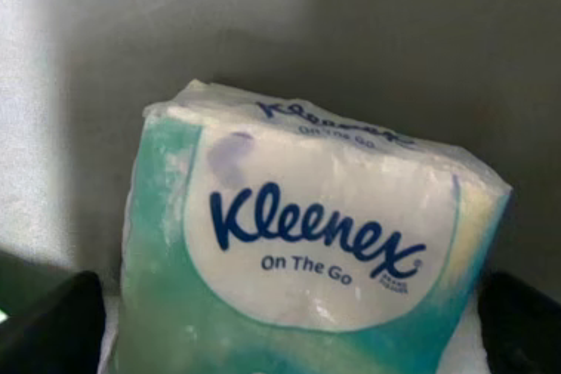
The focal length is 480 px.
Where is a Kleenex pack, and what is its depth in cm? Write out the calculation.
Position in the image: (311, 219)
Opposite edges: (125, 232), (466, 295)
Size in the image = √((466 − 125)² + (295 − 232)²) = 347 px
True size ≈ 5.0 cm
Distance = focal length × true size / size in the image = 480 × 5.0 / 347 = 6.9 cm
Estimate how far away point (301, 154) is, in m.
0.067
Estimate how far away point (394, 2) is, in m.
0.088
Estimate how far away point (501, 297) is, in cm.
8.4
